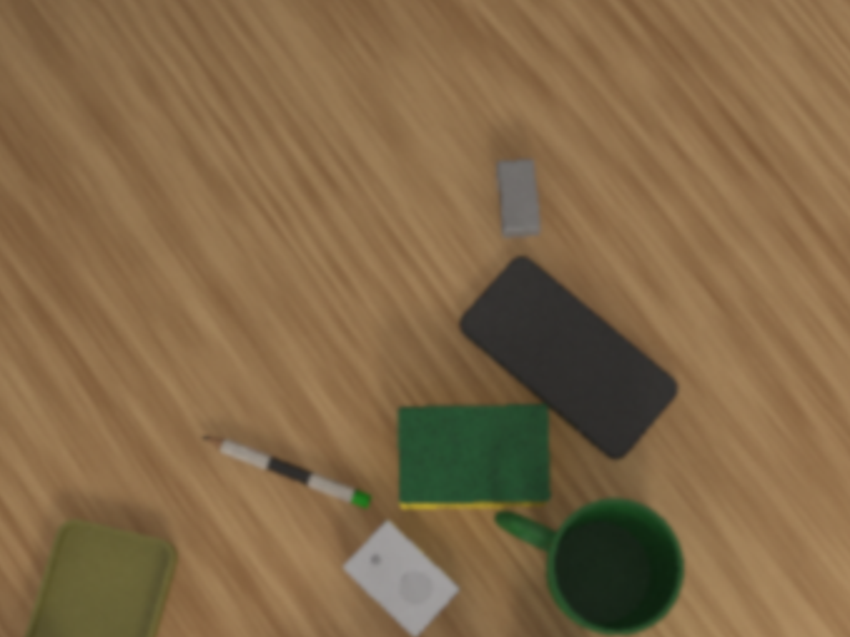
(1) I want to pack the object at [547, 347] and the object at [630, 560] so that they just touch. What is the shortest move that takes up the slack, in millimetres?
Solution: 37
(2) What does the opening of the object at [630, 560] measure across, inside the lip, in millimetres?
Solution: 72
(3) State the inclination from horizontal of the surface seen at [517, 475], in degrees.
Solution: 0
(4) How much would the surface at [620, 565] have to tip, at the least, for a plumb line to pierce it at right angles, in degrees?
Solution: 0
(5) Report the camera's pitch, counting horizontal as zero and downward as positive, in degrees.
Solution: 76
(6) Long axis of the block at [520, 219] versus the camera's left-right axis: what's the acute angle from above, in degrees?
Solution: 86
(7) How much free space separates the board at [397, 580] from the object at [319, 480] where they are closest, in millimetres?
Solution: 16
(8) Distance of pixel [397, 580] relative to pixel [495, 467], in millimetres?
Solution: 93
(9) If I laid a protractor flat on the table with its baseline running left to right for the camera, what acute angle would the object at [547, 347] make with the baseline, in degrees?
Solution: 41
